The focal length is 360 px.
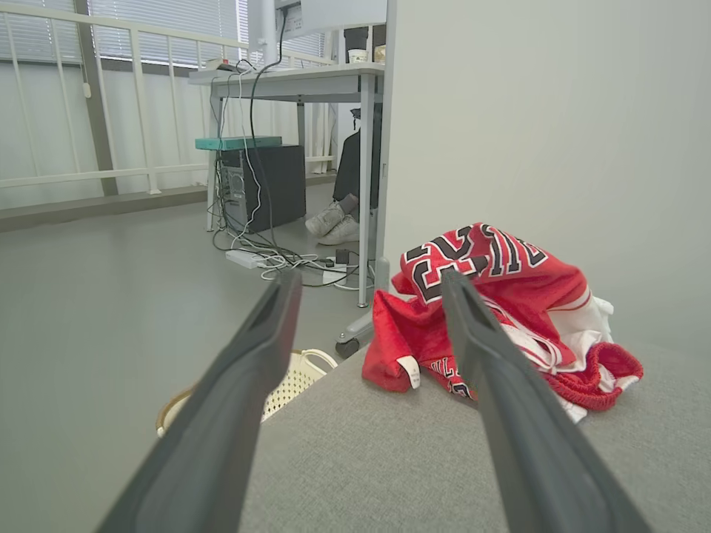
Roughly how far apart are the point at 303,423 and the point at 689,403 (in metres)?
0.366

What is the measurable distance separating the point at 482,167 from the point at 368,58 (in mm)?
729

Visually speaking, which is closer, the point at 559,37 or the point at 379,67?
the point at 559,37

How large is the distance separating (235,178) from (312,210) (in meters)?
0.614

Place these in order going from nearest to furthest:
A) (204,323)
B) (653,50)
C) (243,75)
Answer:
(653,50)
(204,323)
(243,75)

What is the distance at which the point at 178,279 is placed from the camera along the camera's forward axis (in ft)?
5.122

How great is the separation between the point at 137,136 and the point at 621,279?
9.237ft

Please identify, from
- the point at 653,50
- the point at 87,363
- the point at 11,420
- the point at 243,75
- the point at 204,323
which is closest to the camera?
the point at 653,50

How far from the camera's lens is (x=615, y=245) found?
656 mm

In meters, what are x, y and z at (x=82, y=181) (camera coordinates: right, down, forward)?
(-1.744, -0.543, 2.374)

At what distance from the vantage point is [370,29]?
47.06 inches

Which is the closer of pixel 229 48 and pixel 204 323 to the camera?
pixel 204 323

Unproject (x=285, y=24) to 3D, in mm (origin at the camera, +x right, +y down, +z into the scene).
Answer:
(-271, -934, 1377)

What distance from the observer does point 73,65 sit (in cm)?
211.7

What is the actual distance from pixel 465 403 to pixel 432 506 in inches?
4.22

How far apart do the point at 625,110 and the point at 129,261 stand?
77.50 inches

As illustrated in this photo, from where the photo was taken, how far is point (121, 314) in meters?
1.320

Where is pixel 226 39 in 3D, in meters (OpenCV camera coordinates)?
(-0.910, -1.600, 2.536)

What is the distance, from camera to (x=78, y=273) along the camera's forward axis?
166.4 centimetres

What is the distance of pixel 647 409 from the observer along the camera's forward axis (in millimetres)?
309

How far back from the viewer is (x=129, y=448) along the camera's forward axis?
2.630 feet

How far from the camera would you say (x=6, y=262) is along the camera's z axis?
5.904 feet

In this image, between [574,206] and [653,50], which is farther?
[574,206]
